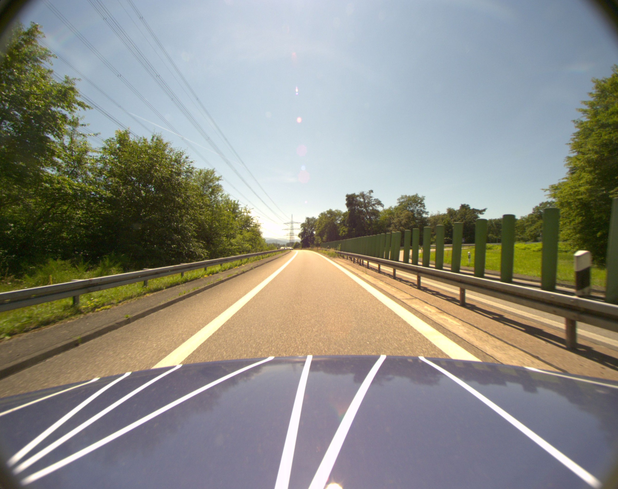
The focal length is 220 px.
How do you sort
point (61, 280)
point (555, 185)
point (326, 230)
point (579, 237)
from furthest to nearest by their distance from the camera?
1. point (326, 230)
2. point (555, 185)
3. point (579, 237)
4. point (61, 280)

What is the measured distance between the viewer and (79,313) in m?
4.71

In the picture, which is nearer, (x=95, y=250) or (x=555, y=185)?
(x=95, y=250)

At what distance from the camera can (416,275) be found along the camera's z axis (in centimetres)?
680

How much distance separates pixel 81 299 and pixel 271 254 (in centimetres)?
2426

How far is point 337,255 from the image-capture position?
81.0 feet

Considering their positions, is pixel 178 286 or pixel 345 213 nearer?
pixel 178 286

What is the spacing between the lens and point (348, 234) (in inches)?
2427

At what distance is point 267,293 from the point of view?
298 inches

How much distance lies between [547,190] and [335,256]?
21.3m

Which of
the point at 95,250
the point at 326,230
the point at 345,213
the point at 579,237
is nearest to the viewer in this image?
the point at 95,250

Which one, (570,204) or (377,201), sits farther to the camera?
(377,201)

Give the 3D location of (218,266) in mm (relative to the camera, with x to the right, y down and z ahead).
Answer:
(-4846, 1003, 11442)

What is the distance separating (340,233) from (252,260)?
4694 cm

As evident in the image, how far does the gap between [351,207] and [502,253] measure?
60.9 metres

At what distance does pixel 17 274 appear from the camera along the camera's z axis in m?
9.94

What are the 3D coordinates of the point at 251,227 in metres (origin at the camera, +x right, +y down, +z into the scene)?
(-10.81, -3.61, 40.02)

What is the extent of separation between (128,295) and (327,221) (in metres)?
67.5

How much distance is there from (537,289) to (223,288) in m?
12.9

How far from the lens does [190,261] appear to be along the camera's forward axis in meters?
16.3

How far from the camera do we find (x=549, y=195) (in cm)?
2037

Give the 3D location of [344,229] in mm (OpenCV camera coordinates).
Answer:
(9980, -5124, 62622)

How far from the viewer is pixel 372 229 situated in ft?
202
